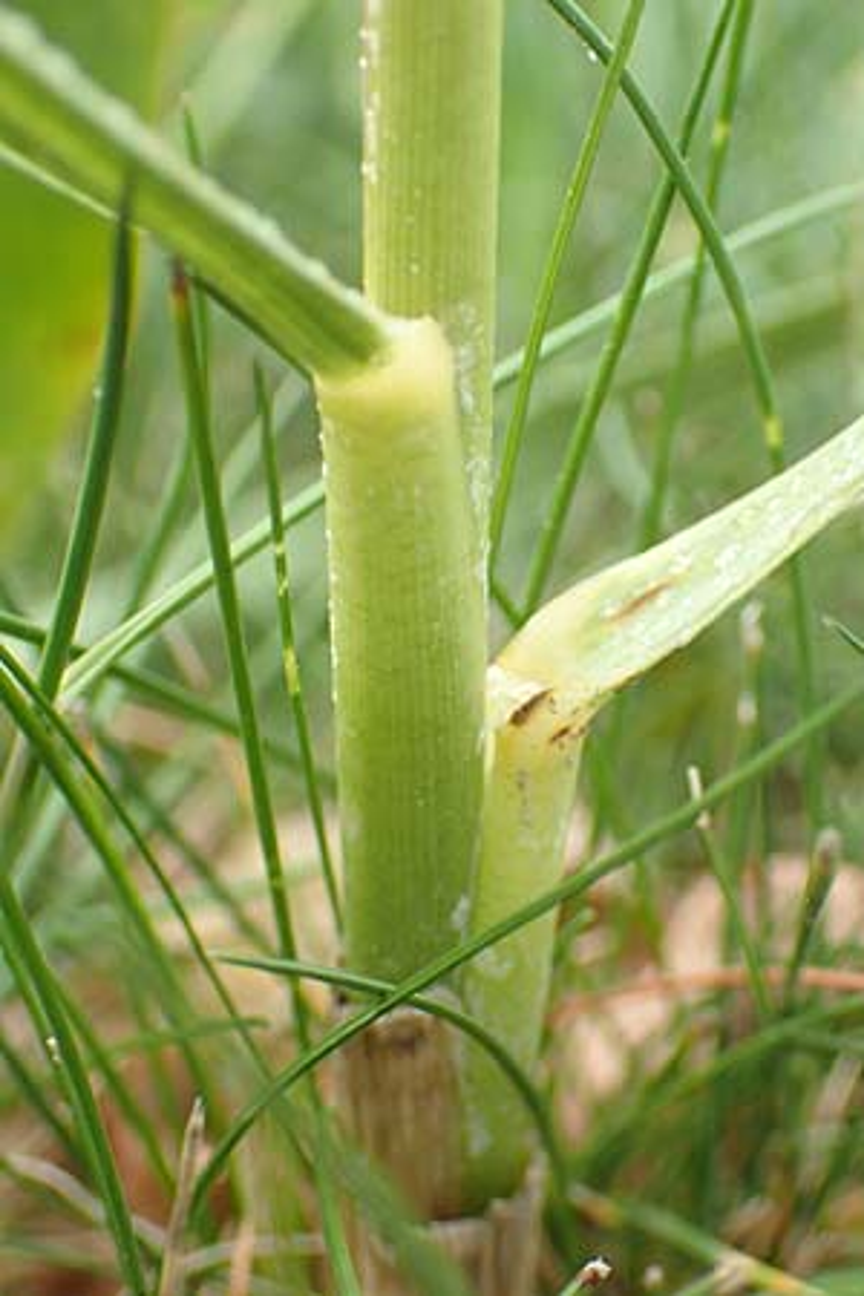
Input: How long would the pale green leaf sheath at (404, 655) be if I held it up to a ruler?
Output: 2.4 centimeters
Input: Can I get the width of the pale green leaf sheath at (404, 655)?
Output: 0.5 centimeters
Input: Distance of the blade of grass at (289, 643) from the lens?
Output: 13.3 centimeters
